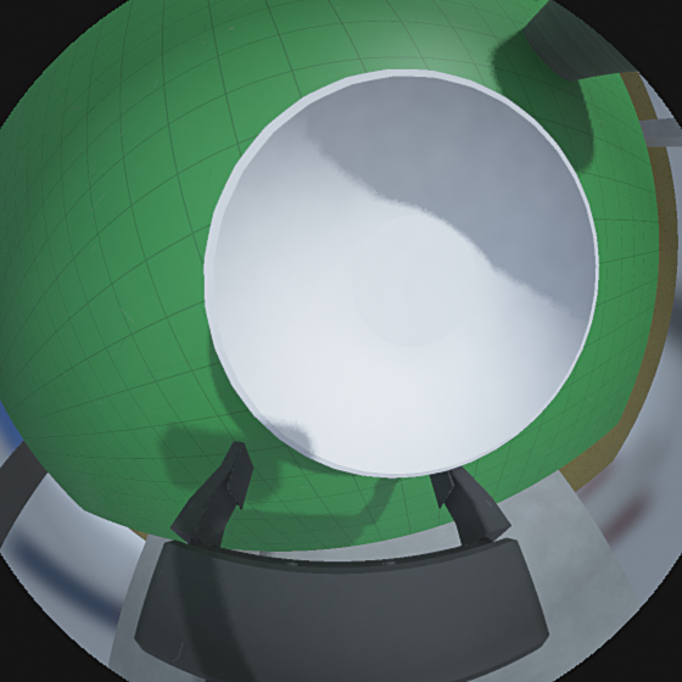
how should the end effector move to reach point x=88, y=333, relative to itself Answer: left: 17.6 centimeters; up: 7.3 centimeters; forward: 1.5 centimeters
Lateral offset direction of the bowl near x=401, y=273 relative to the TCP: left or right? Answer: right
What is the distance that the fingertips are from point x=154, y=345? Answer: 12.6 centimeters
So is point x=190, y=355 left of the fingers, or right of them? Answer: left
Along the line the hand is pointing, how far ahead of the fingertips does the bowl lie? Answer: 2.0 centimeters
